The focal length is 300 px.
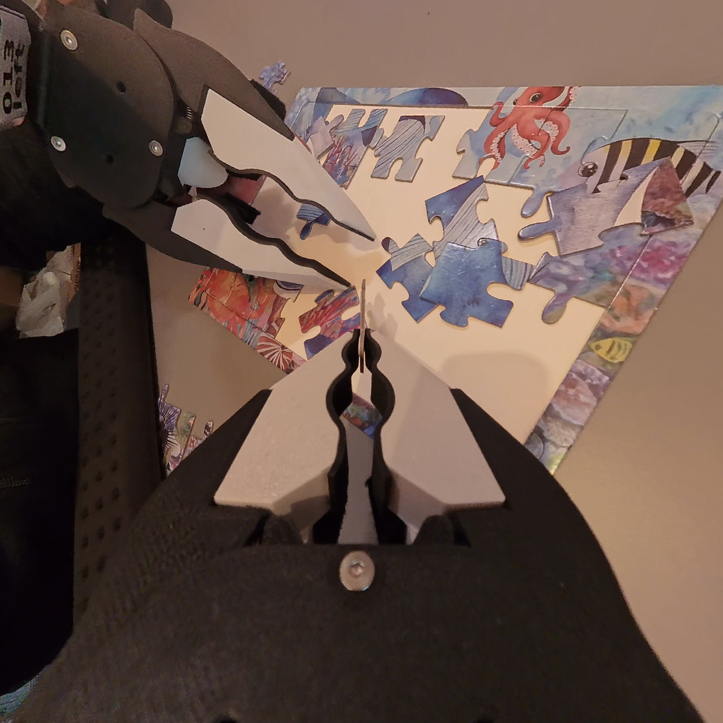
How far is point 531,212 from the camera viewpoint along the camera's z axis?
15.5cm

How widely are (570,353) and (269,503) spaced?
0.14 metres

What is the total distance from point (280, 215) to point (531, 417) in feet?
0.75

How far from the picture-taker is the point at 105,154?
146 millimetres

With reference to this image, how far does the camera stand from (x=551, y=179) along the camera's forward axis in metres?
0.15

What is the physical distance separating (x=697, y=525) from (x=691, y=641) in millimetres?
37

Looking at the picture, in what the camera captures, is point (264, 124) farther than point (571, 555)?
Yes

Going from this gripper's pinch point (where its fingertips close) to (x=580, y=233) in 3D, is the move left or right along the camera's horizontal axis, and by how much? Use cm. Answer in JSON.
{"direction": "right", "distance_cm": 10.3}

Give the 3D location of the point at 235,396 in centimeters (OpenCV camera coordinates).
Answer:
(-9.3, 2.6, 22.3)

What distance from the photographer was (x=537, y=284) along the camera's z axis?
14.7 centimetres

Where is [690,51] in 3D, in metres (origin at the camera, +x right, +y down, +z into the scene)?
(0.151, -0.142, 0.139)

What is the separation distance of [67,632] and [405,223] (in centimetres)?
43.1

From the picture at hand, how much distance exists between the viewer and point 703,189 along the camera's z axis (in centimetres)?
12.5

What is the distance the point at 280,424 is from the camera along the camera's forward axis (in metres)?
0.08

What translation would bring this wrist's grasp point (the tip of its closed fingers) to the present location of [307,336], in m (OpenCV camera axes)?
(-0.037, -0.002, 0.053)

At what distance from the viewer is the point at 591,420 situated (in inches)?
4.96

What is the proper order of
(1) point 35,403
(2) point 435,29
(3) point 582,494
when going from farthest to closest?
(1) point 35,403 > (2) point 435,29 > (3) point 582,494

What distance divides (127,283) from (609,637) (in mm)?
395

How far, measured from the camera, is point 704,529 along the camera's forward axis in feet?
0.34

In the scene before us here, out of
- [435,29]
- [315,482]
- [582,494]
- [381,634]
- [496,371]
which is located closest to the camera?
[381,634]

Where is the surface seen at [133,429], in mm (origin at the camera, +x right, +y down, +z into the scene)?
(-182, 54, 243)

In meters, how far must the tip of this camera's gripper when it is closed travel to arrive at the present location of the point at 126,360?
0.24

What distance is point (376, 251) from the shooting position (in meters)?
0.19

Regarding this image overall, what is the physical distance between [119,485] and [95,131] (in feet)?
0.74

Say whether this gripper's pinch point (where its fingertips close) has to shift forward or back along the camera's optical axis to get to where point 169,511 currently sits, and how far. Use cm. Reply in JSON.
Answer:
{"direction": "back", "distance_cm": 9.1}

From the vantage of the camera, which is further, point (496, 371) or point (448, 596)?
point (496, 371)
